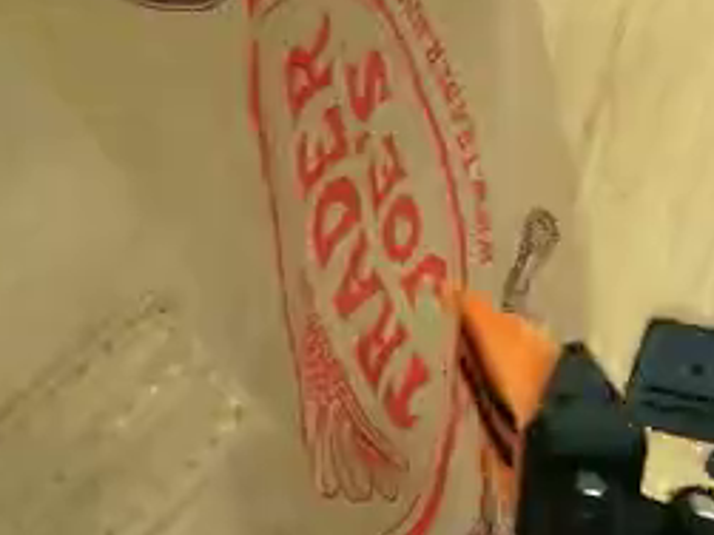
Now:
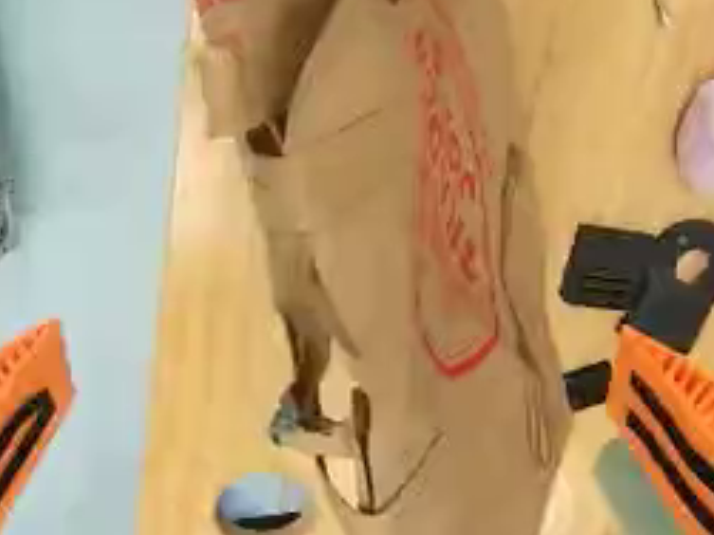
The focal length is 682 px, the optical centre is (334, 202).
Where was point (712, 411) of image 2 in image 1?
moved
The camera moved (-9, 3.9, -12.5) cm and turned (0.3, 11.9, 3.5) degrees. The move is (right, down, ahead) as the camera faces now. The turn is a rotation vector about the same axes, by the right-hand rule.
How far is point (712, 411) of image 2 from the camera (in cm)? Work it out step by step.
Match in image 1: it moved, so can't triangulate
Depth by eye ≈ 14.0 cm
